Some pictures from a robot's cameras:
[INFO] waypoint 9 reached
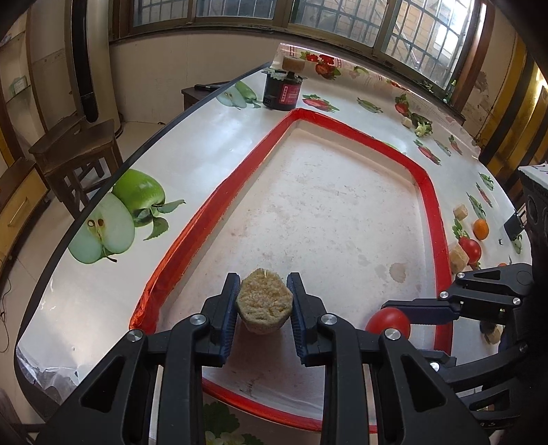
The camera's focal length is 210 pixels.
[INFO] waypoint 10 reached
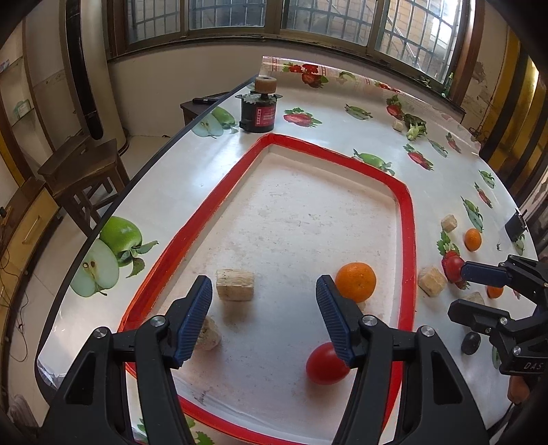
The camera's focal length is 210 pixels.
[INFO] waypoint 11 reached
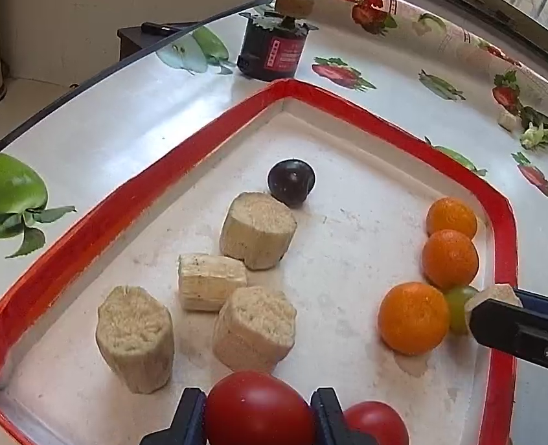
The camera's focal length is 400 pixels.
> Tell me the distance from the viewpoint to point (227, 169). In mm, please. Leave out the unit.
251
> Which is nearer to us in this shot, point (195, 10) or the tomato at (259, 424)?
tomato at (259, 424)
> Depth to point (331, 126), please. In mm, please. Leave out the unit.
316
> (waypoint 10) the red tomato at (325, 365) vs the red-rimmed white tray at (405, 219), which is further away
red-rimmed white tray
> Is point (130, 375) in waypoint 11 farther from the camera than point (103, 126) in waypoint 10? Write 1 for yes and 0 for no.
0
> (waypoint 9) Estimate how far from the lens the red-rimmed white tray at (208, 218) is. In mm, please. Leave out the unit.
133
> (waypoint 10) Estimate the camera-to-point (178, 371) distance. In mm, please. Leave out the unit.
122
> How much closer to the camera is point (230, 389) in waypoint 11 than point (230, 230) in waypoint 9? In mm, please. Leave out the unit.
53
